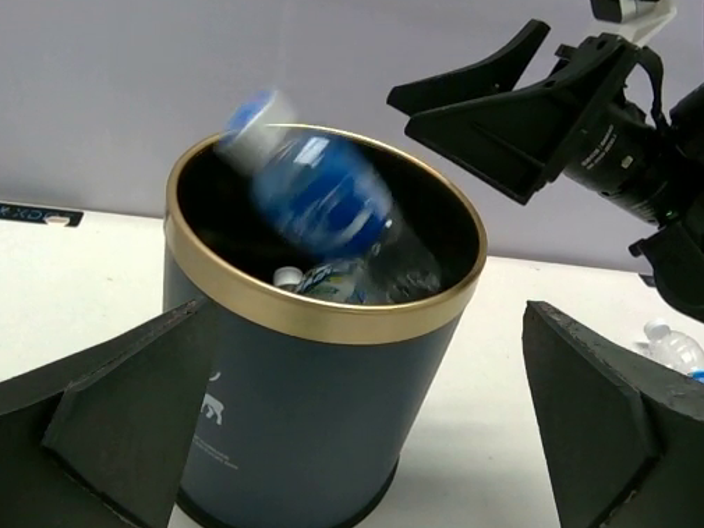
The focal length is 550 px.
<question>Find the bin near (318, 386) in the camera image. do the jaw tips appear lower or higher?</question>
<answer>higher</answer>
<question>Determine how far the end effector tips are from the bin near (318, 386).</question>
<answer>~7.6 inches</answer>
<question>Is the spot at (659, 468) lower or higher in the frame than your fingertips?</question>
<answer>lower</answer>
